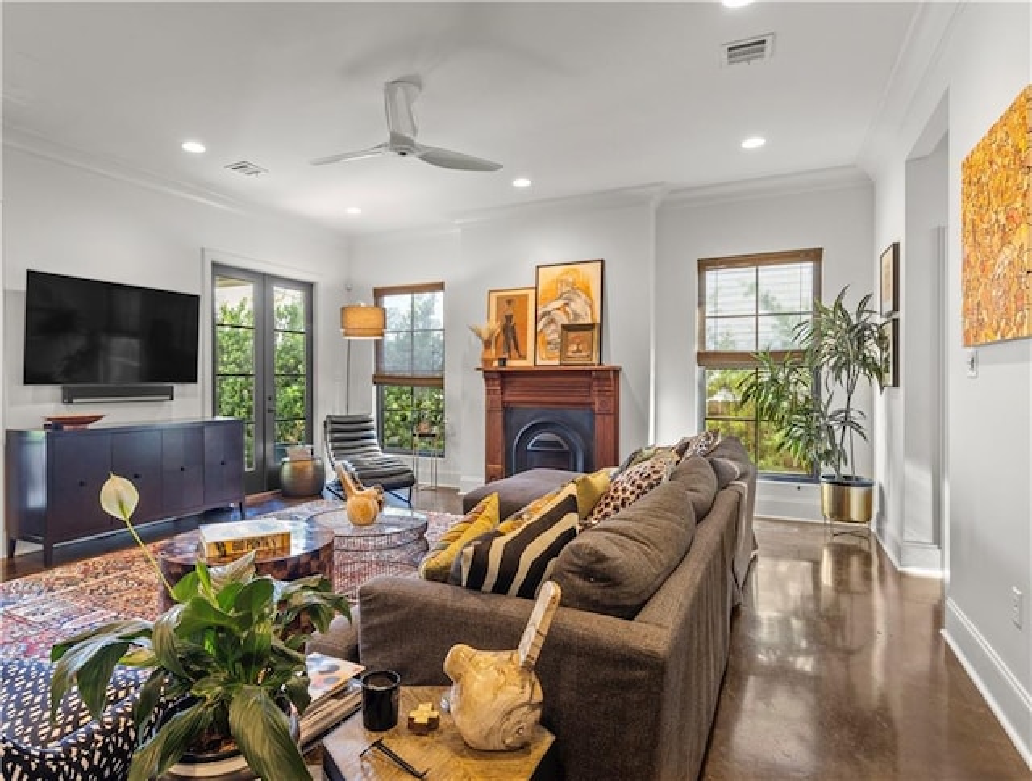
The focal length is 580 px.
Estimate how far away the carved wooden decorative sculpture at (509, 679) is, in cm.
114.6
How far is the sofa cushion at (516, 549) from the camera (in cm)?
150.4
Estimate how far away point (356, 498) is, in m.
3.318
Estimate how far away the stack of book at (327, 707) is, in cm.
129.9
